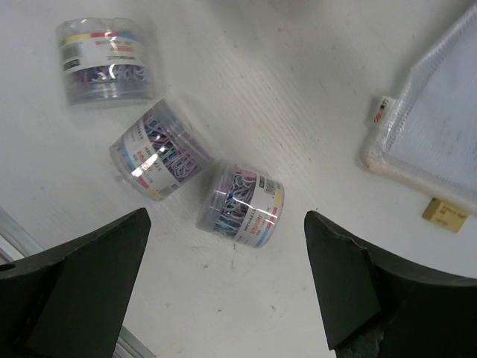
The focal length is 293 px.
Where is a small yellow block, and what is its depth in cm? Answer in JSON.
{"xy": [445, 214], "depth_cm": 27.2}
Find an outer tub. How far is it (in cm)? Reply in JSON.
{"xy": [106, 59], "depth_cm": 18.4}
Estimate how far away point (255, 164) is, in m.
0.261
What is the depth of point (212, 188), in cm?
21.4
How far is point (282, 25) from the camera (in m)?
0.235
